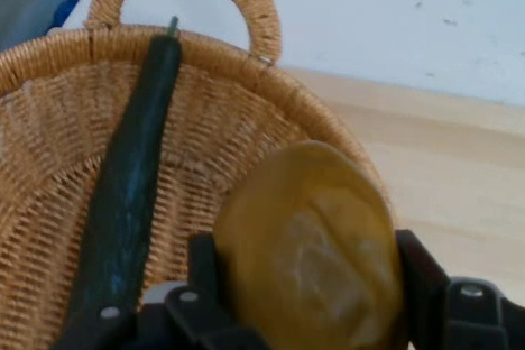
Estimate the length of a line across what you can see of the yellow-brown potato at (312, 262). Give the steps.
Actual size ≈ 4.2 cm
Edge pixels: (226, 278), (396, 248)
Apparent size = √((396 - 226)² + (278 - 248)²) = 173 px
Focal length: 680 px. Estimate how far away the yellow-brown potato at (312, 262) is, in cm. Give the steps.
Depth = focal length · actual size / apparent size = 680 · 4.2 / 173 = 16.5 cm
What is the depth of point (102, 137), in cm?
41.6
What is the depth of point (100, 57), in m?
0.383
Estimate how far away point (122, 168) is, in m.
0.343
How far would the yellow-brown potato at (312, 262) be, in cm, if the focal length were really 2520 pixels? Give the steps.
Depth = focal length · actual size / apparent size = 2520 · 4.2 / 173 = 61.2 cm
